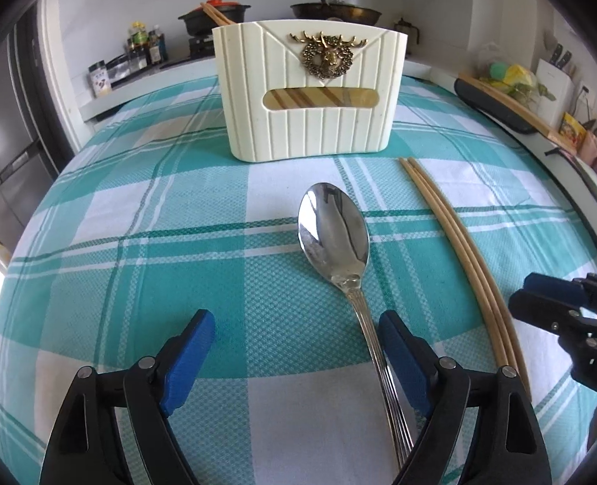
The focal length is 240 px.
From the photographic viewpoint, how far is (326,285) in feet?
0.419

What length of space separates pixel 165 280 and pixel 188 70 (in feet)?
1.823

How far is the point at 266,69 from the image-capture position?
137 mm

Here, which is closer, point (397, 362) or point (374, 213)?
point (397, 362)

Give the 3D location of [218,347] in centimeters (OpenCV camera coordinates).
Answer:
(-3.9, 5.1, 10.5)

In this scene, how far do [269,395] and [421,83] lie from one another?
729 millimetres

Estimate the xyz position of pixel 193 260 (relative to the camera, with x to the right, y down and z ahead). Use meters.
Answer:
(-0.065, 0.011, 0.137)

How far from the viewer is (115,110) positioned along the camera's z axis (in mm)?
436

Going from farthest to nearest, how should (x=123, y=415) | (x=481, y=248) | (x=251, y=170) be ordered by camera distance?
(x=251, y=170)
(x=481, y=248)
(x=123, y=415)

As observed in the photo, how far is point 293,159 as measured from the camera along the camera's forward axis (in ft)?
0.672

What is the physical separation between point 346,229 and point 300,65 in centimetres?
12.3

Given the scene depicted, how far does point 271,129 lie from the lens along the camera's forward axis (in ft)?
0.584

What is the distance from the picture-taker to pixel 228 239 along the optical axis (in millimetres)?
147

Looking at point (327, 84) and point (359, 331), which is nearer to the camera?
point (359, 331)

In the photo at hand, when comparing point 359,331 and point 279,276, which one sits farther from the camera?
point 279,276

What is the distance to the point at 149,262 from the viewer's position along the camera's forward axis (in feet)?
0.445

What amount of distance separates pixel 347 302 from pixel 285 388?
0.054 m

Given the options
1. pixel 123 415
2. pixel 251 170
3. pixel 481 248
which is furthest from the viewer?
pixel 251 170

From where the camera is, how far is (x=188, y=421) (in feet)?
0.261

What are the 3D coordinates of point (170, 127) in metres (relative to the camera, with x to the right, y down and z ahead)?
(-0.178, -0.163, 0.274)

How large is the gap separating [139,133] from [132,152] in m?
0.071

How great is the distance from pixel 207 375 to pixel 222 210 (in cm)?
11.1

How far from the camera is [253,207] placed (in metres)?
0.165
